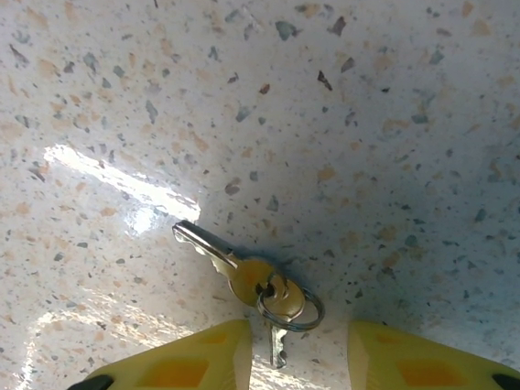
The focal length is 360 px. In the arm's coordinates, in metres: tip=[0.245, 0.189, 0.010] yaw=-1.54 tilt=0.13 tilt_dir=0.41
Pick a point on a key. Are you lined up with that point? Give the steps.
Key: at (239, 271)
Going straight down, the gripper lands at: (299, 335)
Error right in the picture: about -0.014 m
Error up in the picture: about 0.019 m
Picture right, in the arm's axes = (cos(yaw), sin(yaw)) = (cos(-1.54), sin(-1.54)) = (0.031, -1.000)
Picture up, in the arm's axes = (-sin(yaw), cos(yaw)) = (1.000, 0.031)
Move = error right * picture right + error up * picture up = -0.014 * (0.031, -1.000) + 0.019 * (1.000, 0.031) = (0.019, 0.015) m
New position = tip + move = (0.245, 0.189) + (0.019, 0.015) = (0.264, 0.204) m
Length of the move = sqrt(0.019^2 + 0.015^2) = 0.024 m
Lined up (within 0.02 m)? 0.024 >= 0.02, so no
